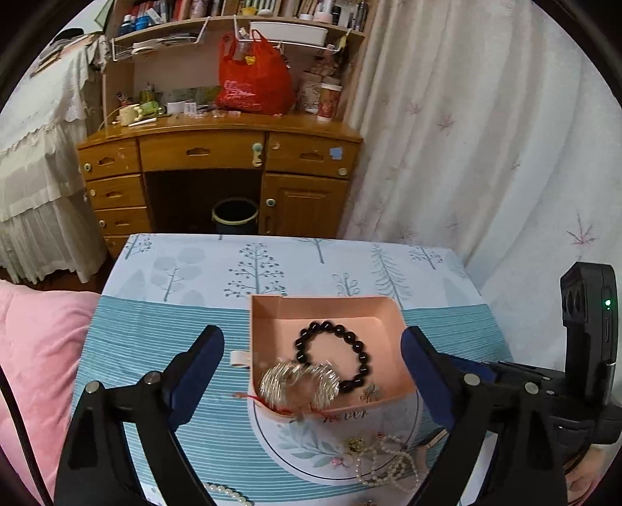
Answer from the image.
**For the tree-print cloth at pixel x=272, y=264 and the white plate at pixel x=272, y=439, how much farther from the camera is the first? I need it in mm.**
167

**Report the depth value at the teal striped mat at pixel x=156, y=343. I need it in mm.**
232

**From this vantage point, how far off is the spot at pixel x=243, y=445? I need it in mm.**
178

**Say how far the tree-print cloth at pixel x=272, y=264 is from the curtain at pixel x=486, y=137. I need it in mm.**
513

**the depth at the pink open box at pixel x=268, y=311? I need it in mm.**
275

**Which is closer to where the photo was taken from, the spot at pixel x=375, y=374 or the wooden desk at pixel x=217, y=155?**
spot at pixel x=375, y=374

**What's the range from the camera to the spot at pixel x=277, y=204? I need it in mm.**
933

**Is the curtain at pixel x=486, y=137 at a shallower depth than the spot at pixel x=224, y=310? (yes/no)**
No.

